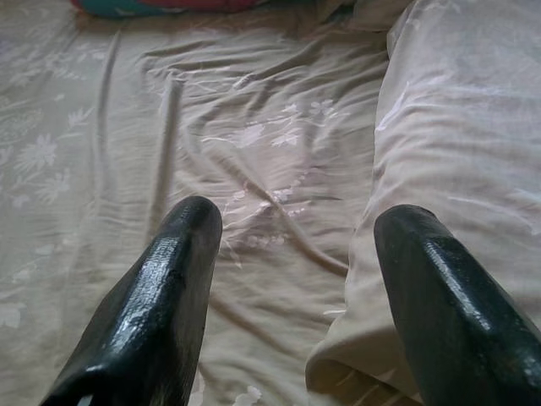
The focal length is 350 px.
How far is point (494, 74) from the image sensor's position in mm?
392

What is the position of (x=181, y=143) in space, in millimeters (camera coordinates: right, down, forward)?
(-154, -103, 567)

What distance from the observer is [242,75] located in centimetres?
65.6

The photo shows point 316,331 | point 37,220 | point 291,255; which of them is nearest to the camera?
point 316,331

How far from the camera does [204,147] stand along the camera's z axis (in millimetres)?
556

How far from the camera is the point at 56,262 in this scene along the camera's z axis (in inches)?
18.31

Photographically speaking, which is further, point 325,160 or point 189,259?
point 325,160

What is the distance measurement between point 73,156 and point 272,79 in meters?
0.387

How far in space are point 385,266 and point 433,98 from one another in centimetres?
36.6

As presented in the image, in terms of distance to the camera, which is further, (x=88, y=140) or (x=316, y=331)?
(x=88, y=140)

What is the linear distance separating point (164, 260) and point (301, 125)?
51.3cm

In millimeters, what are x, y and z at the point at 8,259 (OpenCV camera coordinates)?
(-384, 80, 483)

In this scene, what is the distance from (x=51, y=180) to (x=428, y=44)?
0.632m

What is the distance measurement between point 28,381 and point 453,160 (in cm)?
52.3

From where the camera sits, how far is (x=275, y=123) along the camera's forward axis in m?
0.568

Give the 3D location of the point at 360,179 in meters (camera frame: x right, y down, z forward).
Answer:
(0.126, -0.035, 0.478)

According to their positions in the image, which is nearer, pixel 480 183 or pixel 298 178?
pixel 480 183

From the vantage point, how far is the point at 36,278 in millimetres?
456

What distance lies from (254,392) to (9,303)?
0.351 metres

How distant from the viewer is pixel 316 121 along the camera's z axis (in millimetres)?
555

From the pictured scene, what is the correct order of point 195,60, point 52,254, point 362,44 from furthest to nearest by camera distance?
point 195,60, point 362,44, point 52,254

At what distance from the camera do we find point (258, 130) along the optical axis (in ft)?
1.849

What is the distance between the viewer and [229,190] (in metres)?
0.488
